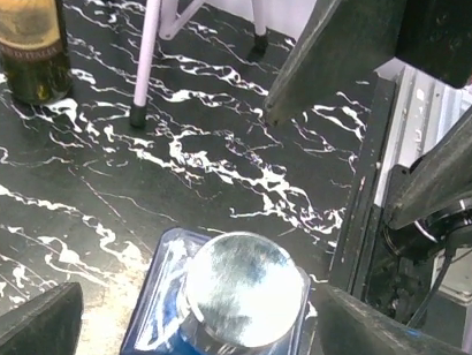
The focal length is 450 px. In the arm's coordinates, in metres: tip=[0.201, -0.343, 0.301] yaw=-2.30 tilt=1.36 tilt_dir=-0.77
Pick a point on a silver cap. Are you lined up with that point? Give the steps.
Silver cap: at (244, 285)
Spot straight below the gripper: (198, 295)
Error right in the image ≈ 0.009 m
Error up in the image ≈ -0.007 m (as if seen from straight overhead; perspective puts the point's pixel above the landing spot)
Image right, in the arm's axes = (cos(yaw), sin(yaw)) = (cos(-2.30), sin(-2.30)) = (-0.666, -0.746)
Image up, in the arm's axes = (-sin(yaw), cos(yaw)) = (0.746, -0.666)
Move = error right × image right + error up × image up = 0.009 × (-0.666, -0.746) + (-0.007) × (0.746, -0.666) = (-0.011, -0.002) m
Target = tip + move = (0.201, -0.343) + (-0.011, -0.002) = (0.190, -0.345) m
Distance to move = √((-0.011)² + (-0.002)²) = 0.011 m
Lined up (within 0.02 m)? 0.011 < 0.02, so yes
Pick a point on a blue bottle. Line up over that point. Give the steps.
Blue bottle: at (211, 323)
Spot straight below the gripper: (198, 295)
Error right in the image ≈ 0.000 m
Error up in the image ≈ -0.017 m
Image right, in the arm's axes = (cos(yaw), sin(yaw)) = (cos(-2.30), sin(-2.30)) = (-0.666, -0.746)
Image up, in the arm's axes = (-sin(yaw), cos(yaw)) = (0.746, -0.666)
Move = error right × image right + error up × image up = 0.000 × (-0.666, -0.746) + (-0.017) × (0.746, -0.666) = (-0.013, 0.011) m
Target = tip + move = (0.201, -0.343) + (-0.013, 0.011) = (0.188, -0.332) m
Distance to move = √((-0.013)² + 0.011²) = 0.017 m
Already lined up (within 0.02 m)? 0.017 < 0.02, so yes
